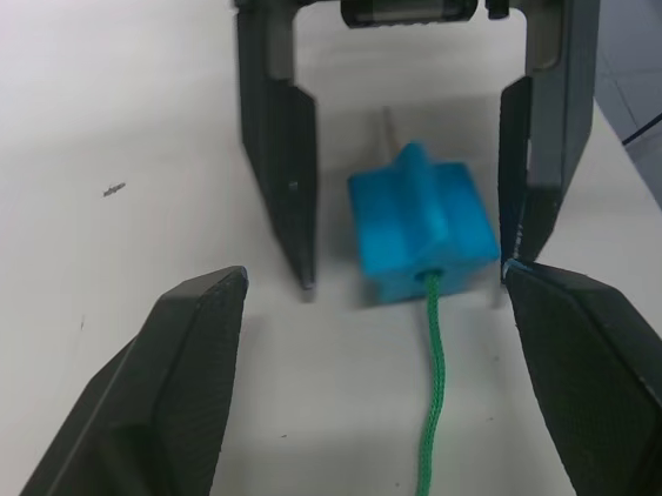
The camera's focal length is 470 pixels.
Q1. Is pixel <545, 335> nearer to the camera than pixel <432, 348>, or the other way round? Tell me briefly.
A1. Between pixel <432, 348> and pixel <545, 335>, the lens is nearest to pixel <545, 335>.

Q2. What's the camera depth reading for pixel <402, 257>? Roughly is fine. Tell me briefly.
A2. In this image, the depth of pixel <402, 257> is roughly 10 cm.

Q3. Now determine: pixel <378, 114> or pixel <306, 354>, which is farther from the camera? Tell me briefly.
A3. Between pixel <378, 114> and pixel <306, 354>, the object deeper in the scene is pixel <378, 114>.

